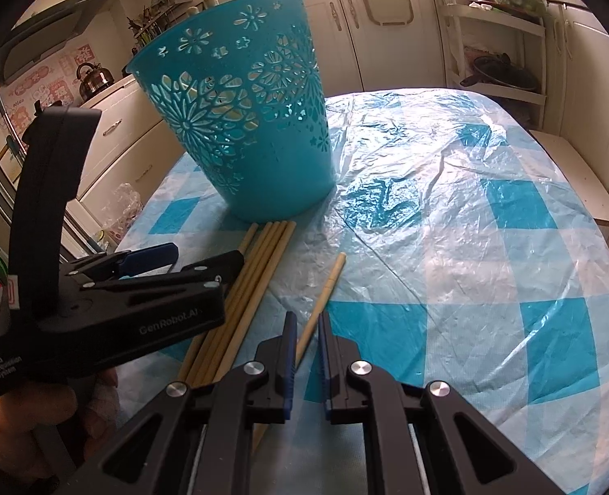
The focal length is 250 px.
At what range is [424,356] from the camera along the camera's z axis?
4.04 inches

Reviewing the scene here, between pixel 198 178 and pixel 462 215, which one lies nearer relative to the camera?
pixel 462 215

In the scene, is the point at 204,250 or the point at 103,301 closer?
the point at 103,301

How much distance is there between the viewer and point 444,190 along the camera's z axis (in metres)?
0.171

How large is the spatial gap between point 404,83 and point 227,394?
1.179m

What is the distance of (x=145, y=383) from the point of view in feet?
0.436

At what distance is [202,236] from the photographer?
0.699ft

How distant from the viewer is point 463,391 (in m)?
0.084

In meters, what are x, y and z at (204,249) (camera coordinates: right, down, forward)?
(-0.085, 0.001, 0.202)

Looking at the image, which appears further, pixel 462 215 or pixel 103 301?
pixel 462 215

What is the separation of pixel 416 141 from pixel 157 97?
0.759ft

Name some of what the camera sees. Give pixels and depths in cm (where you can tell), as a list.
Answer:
- pan (501, 76)
- teal cut-out basket (244, 120): 13.2 cm
- tablecloth (452, 198): 16.3 cm
- single chopstick (331, 282): 14.5 cm

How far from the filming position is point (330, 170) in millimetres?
195

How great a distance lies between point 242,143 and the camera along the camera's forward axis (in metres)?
0.145

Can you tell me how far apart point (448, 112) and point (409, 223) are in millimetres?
215

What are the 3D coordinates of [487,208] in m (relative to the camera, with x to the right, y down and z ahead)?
(0.135, -0.031, 0.148)

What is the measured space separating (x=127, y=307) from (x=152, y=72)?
5.03 inches

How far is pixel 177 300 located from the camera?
0.276 feet
